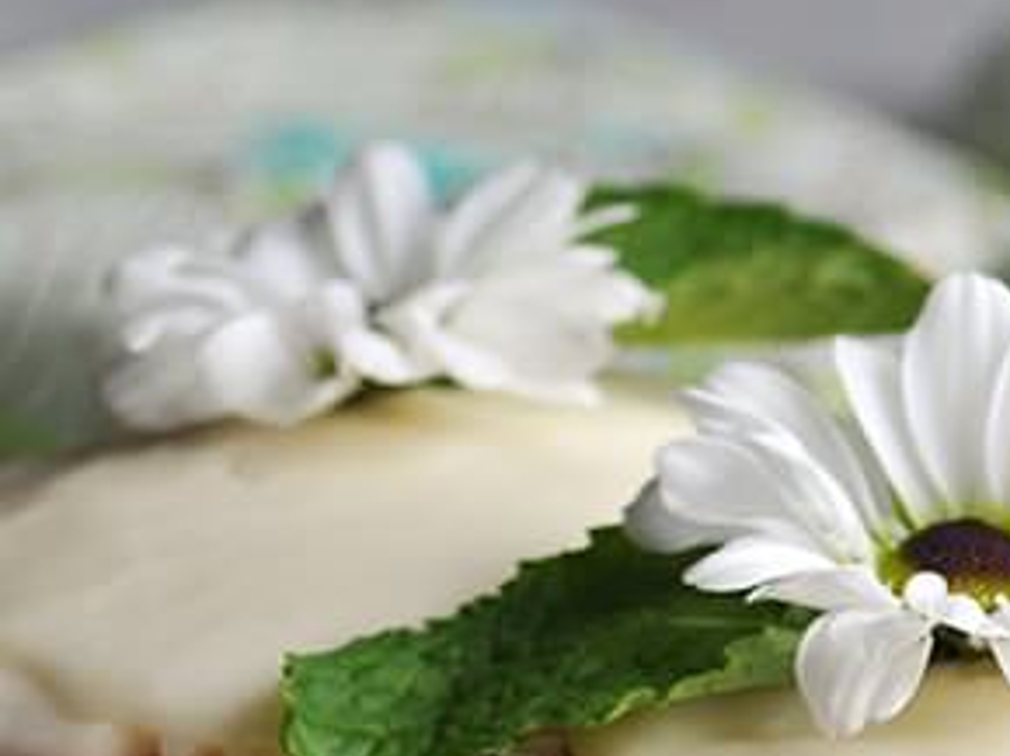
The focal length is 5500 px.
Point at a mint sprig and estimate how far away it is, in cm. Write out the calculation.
Position in the image: (520, 670)
Edges: (283, 740), (799, 614)
Size in the image = √((799 - 283)² + (740 - 614)²) = 531 px
True size ≈ 4.0 cm
Depth = focal length × true size / size in the image = 5500 × 4.0 / 531 = 41.4 cm
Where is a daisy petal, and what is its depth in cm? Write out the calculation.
Position in the image: (956, 381)
Edges: (938, 499), (973, 276)
Size in the image = √((973 - 938)² + (499 - 276)²) = 226 px
True size ≈ 1.7 cm
Depth = focal length × true size / size in the image = 5500 × 1.7 / 226 = 41.4 cm
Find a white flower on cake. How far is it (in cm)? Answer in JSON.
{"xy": [976, 513], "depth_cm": 41.5}
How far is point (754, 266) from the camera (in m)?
0.47
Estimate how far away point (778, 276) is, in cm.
46.9
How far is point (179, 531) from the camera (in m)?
0.44
